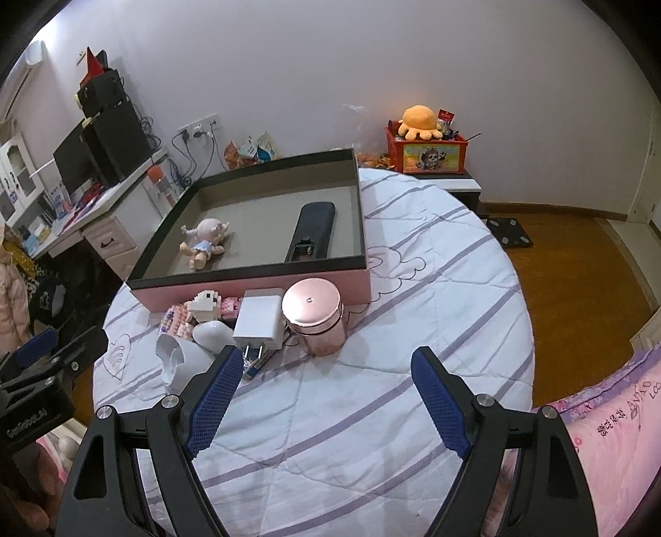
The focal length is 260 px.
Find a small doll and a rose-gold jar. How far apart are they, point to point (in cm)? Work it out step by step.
Small doll: at (210, 231), depth ≈ 28.4 cm
Rose-gold jar: at (313, 308), depth ≈ 17.5 cm
Offset across the image ≈ 15.4 cm
Depth offset = 28.4 - 17.5 = 10.9 cm
Total distance = √(offset across the image² + depth offset²) = √(15.4² + 10.9²) = 18.9 cm
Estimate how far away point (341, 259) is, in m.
0.190
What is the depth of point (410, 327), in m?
0.199
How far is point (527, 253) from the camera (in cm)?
102.5
